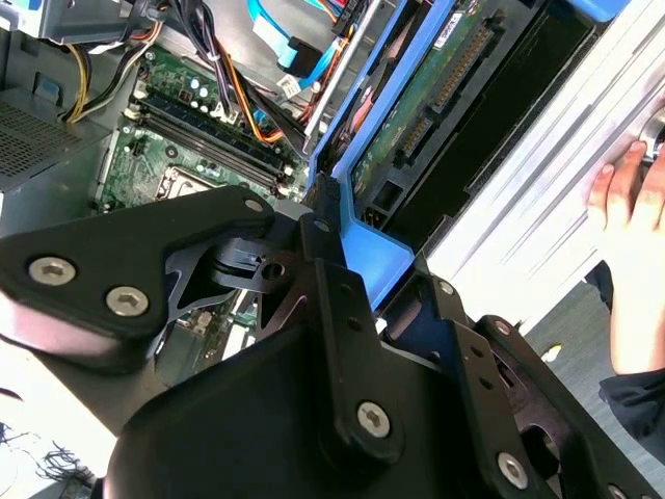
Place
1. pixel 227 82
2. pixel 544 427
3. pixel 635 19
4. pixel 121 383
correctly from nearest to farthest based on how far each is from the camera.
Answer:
1. pixel 121 383
2. pixel 544 427
3. pixel 227 82
4. pixel 635 19

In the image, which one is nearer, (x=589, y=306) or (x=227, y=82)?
(x=227, y=82)

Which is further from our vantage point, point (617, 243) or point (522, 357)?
point (617, 243)

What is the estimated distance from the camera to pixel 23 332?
61mm

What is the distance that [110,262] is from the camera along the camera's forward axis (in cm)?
7.2

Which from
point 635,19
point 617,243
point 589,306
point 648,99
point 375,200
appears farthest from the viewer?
point 589,306

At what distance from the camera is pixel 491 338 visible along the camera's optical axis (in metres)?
0.11

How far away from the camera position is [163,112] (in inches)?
14.18

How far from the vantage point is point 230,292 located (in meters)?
0.11

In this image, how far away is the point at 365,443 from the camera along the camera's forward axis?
0.196 ft

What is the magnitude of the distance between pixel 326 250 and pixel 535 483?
0.213 feet

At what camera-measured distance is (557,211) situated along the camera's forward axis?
437mm

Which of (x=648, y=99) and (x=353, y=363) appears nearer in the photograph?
(x=353, y=363)

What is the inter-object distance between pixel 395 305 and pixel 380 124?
0.07m

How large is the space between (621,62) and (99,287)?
459 millimetres

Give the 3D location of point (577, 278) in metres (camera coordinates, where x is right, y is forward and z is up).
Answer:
(0.287, 0.477, -0.036)

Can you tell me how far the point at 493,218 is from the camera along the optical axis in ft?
1.45

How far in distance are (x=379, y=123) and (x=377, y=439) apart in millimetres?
117

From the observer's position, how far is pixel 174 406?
58 millimetres

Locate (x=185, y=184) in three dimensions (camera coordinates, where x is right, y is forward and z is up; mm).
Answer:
(-143, 403, 61)

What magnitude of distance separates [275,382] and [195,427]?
0.053 ft

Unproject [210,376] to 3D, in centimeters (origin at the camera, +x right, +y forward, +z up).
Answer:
(-1.9, 6.5, -2.1)

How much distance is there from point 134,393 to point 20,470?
2412 mm
